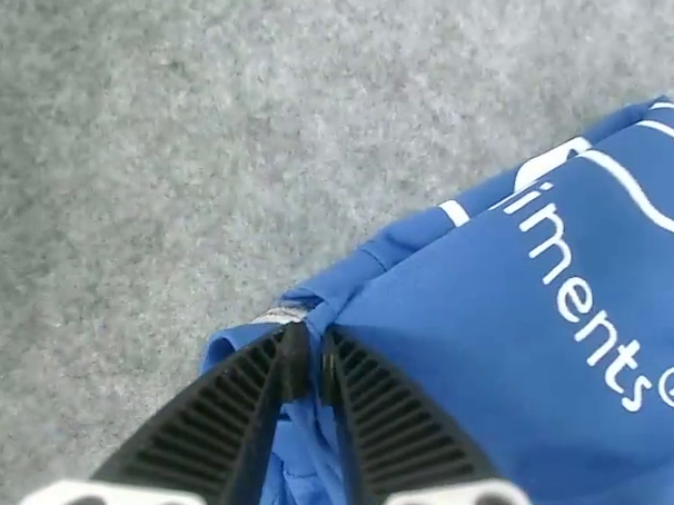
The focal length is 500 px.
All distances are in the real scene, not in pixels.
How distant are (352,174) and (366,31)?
0.046 metres

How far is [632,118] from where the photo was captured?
0.555ft

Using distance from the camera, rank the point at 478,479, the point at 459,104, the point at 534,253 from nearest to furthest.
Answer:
the point at 478,479
the point at 534,253
the point at 459,104

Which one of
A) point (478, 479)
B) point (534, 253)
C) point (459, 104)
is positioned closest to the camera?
point (478, 479)

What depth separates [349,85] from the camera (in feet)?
0.537

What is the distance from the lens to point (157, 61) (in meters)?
0.156

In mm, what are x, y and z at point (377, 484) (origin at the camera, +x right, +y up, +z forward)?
(7, -38, 81)

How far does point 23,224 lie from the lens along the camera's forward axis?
153 millimetres

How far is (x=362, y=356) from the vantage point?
119 mm

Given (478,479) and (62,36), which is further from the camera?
(62,36)

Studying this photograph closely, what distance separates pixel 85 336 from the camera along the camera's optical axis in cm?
15.7

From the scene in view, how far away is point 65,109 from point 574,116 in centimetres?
16.6

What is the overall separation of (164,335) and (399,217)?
0.280 ft

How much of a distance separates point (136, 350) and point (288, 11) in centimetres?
11.7

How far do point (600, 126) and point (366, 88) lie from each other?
0.081 metres

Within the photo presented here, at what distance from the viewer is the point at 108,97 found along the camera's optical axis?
0.155 meters

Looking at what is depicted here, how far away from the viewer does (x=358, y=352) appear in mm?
118

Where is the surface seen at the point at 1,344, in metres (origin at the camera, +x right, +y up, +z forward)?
(-0.102, -0.028, 0.154)

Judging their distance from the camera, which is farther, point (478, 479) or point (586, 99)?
point (586, 99)

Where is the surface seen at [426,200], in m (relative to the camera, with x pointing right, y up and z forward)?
(0.030, 0.017, 0.169)

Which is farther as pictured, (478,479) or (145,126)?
(145,126)

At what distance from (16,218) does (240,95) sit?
0.077m

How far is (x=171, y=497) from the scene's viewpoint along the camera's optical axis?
0.073 metres
